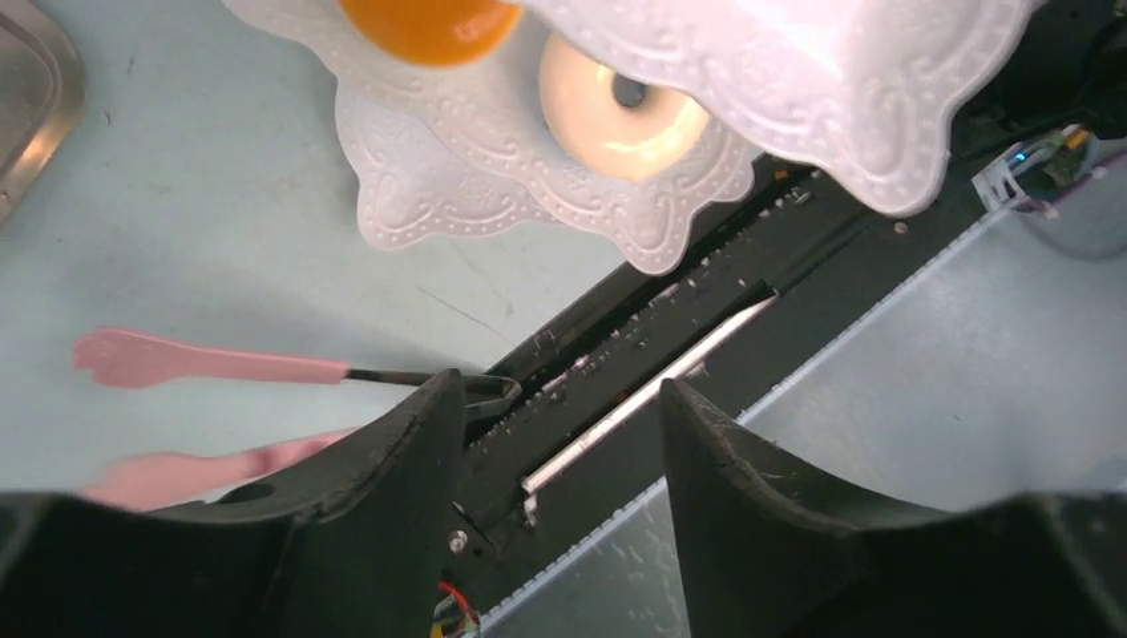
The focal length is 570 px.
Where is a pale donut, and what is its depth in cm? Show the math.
Pixel: (627, 142)
Opposite edges: (540, 86), (683, 153)
Span in pixels = sqrt((683 - 540)^2 + (153 - 86)^2) = 158 px
Actual span: about 6.2 cm
Distance from the camera = focal length * actual span / span in pixels = 570 * 6.2 / 158 = 22.4 cm
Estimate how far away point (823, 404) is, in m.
0.455
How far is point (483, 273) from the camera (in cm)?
37.2
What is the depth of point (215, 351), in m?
0.349
